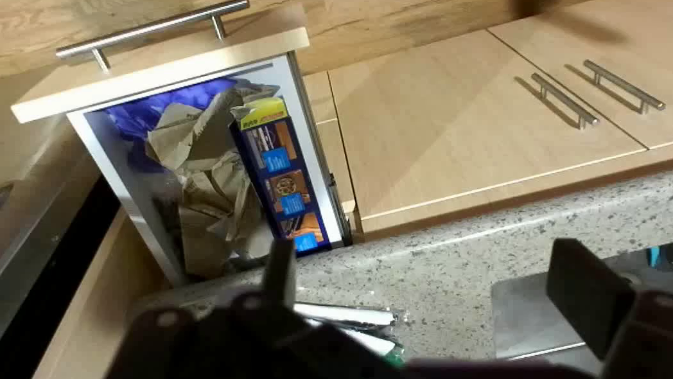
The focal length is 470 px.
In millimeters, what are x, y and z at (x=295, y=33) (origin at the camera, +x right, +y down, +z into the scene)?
(-41, -154, 470)

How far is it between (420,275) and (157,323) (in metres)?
0.600

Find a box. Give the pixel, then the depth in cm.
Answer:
[282,171], 60.2 cm

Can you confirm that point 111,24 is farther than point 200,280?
Yes

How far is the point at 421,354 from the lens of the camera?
0.770m

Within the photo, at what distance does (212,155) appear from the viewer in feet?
1.998

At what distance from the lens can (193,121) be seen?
0.585m

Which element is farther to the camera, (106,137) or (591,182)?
(591,182)

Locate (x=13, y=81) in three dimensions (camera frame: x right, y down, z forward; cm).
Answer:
(-79.4, -26.6, 116.0)

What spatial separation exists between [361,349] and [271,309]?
0.030m

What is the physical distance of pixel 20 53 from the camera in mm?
1204

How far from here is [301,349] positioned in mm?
90

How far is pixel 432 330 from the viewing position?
29.22 inches

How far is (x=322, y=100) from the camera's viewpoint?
105.3cm

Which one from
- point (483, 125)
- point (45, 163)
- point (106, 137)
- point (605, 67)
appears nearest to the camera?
point (106, 137)

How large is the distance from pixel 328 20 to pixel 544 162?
2.469 feet

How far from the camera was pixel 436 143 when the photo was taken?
2.615 feet

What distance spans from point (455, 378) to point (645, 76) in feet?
3.020
